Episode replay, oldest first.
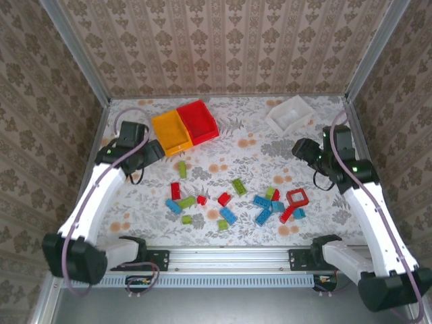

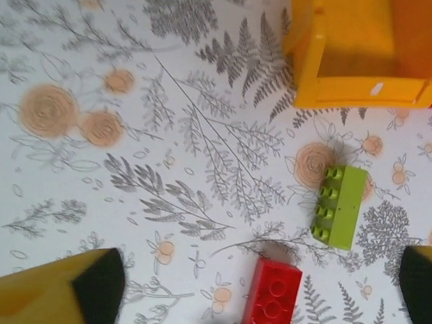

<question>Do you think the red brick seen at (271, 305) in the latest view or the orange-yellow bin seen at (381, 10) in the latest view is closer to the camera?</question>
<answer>the red brick</answer>
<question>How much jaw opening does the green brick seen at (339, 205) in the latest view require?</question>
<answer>1.4in</answer>
